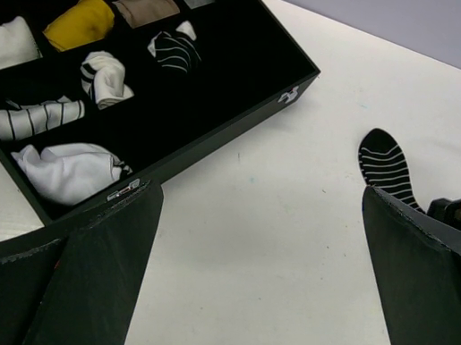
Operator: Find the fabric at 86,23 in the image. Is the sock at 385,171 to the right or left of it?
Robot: Right
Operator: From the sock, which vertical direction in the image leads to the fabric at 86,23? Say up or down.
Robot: Up
